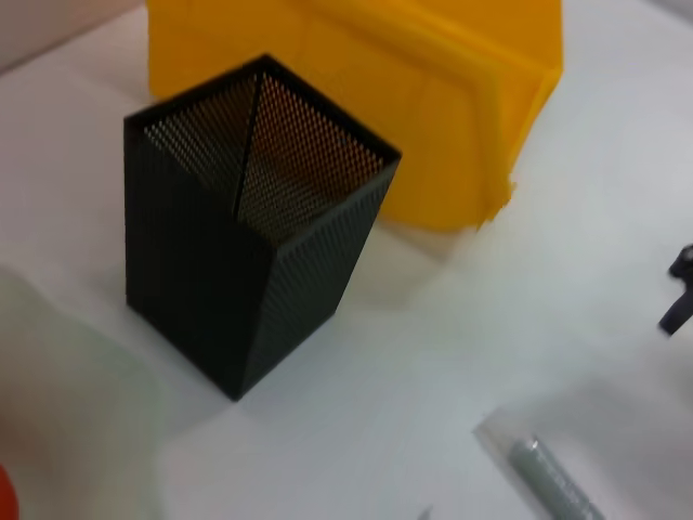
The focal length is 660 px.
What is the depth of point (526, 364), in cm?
33.9
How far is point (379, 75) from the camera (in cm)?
31.1
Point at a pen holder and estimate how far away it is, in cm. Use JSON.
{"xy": [244, 260], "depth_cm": 22.0}
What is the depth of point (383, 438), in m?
0.294
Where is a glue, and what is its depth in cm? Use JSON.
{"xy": [553, 477], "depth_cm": 29.2}
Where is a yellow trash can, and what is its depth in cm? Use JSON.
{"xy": [412, 98], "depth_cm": 31.2}
